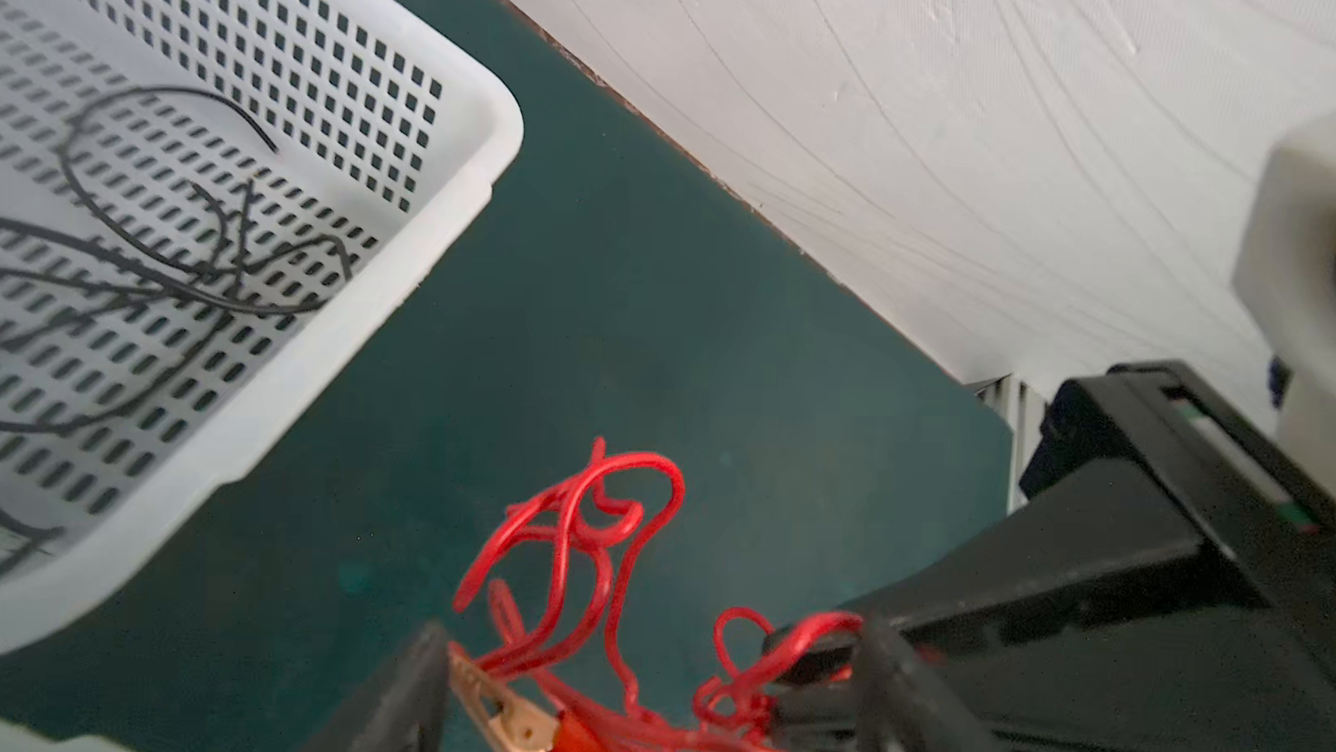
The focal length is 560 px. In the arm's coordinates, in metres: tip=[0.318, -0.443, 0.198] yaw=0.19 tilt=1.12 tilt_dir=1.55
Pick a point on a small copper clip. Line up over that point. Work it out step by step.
Small copper clip: pixel (516, 726)
Where the gripper would land: (462, 716)
Error right in the picture ≈ -0.015 m (as if seen from straight overhead; perspective puts the point's pixel right of the landing spot)
Error up in the picture ≈ -0.008 m
Picture right, in the arm's axes = (cos(yaw), sin(yaw)) = (cos(0.19), sin(0.19)) = (0.982, 0.189)
Picture up, in the arm's axes = (-sin(yaw), cos(yaw)) = (-0.189, 0.982)
Move = error right · picture right + error up · picture up = -0.015 · (0.982, 0.189) + (-0.008) · (-0.189, 0.982) = (-0.013, -0.011) m
New position = tip + move = (0.318, -0.443) + (-0.013, -0.011) = (0.305, -0.454) m
Length of the move = √((-0.013)² + (-0.011)²) = 0.017 m
Lined up before moving (within 0.02 m)? 0.017 < 0.02, so yes
